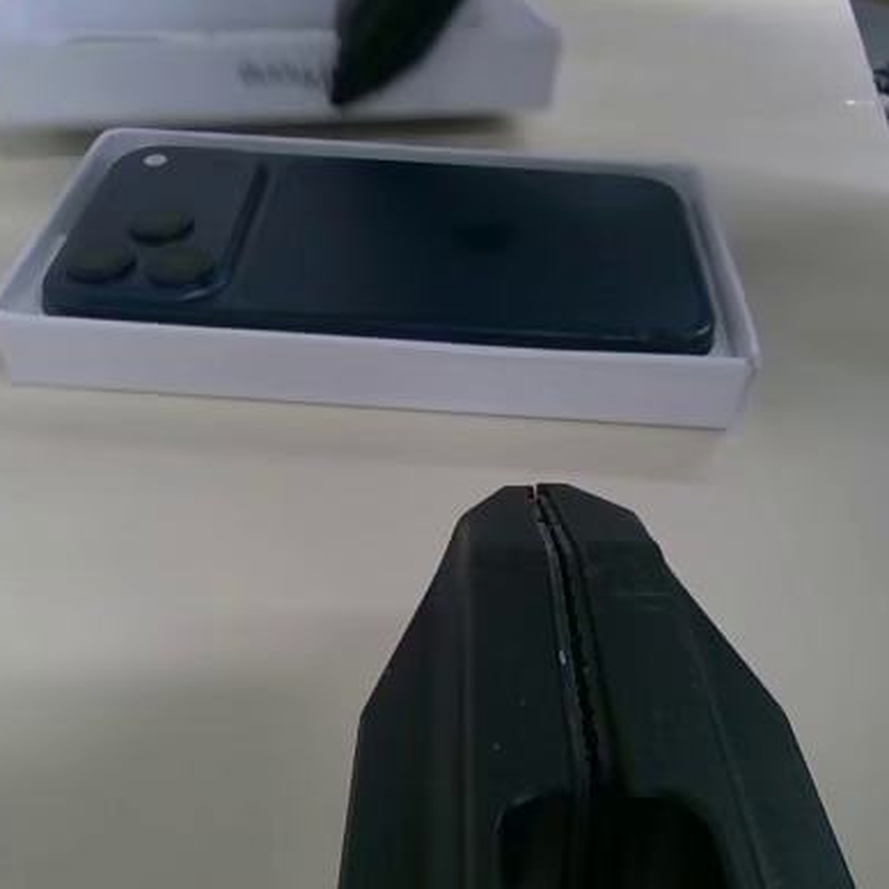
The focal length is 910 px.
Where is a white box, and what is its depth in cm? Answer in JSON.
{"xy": [370, 370], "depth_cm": 18.2}
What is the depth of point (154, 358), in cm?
18.3
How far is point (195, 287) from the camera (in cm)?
18.3
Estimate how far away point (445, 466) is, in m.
0.18
